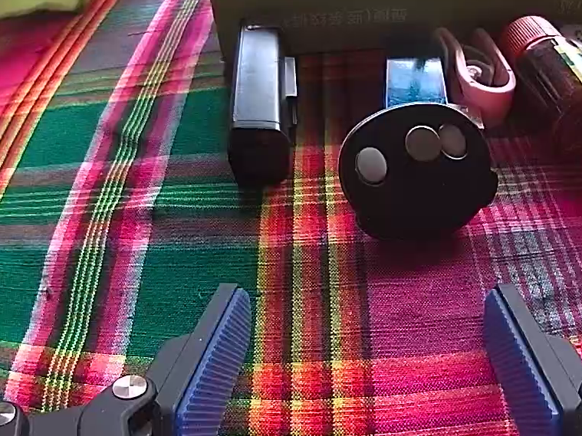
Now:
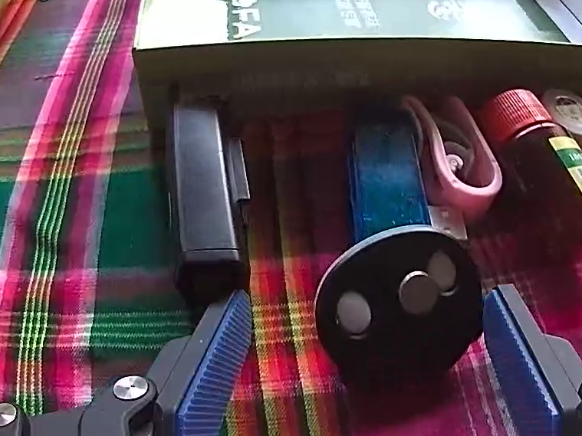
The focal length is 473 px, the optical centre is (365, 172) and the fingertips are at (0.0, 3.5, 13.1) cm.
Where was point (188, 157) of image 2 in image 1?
[246, 62]
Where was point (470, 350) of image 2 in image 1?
[481, 215]
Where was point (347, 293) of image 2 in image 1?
[366, 149]
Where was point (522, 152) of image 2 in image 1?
[534, 63]
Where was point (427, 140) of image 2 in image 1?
[451, 56]
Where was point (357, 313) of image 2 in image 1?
[374, 165]
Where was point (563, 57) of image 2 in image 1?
out of view
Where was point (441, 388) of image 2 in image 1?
[454, 246]
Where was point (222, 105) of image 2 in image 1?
[281, 34]
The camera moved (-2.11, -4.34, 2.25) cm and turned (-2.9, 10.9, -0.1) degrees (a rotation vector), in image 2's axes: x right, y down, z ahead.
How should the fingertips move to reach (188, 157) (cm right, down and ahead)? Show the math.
Same point in image 1: (246, 62)
Lens distortion: small
Without the rotation = (246, 62) rotated by (2.9, -10.9, 0.1) degrees = (142, 27)
Shift in y = 27 - 157 = -130 px
Pixels from centre = 27 - 172 = -145 px
Depth = (focal length * move down - pixels from centre * move ahead) / shift = (473 * (-4.34) - (-145) * 2.25) / (-130) = (-2052.82 - (-326.25)) / (-130) = -1726.57 / (-130) = 13.3 cm
Right of the camera: about -5.2 cm
Down from the camera: about -0.4 cm
From the fingertips = (right, down, depth) - fingertips = (-5.2, -0.4, 13.3) - (0.0, 3.5, 13.1) = (-5.2, -3.9, 0.2) cm
Between the fingers? no
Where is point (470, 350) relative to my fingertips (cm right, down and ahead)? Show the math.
Same point in image 1: (481, 215)
Lens distortion: large, but it mostly cancels out here
Without the rotation = (481, 215) rotated by (2.9, -10.9, 0.1) degrees = (389, 190)
Shift in y = 190 - 350 = -160 px
Pixels from centre = 190 - 172 = 18 px
Depth = (focal length * move down - pixels from centre * move ahead) / shift = (473 * (-4.34) - 18 * 2.25) / (-160) = (-2052.82 - 40.5) / (-160) = -2093.32 / (-160) = 13.1 cm
Right of the camera: about 3.1 cm
Down from the camera: about 5.3 cm
From the fingertips = (right, down, depth) - fingertips = (3.1, 5.3, 13.1) - (0.0, 3.5, 13.1) = (3.1, 1.8, 0.0) cm
Between the fingers? maybe
